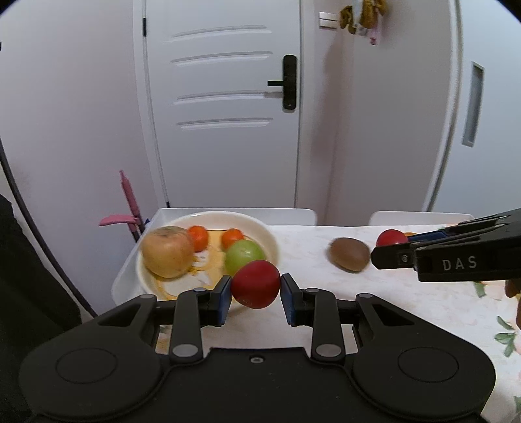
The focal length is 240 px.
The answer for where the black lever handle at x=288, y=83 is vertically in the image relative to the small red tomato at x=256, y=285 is up.
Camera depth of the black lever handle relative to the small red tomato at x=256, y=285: farther.
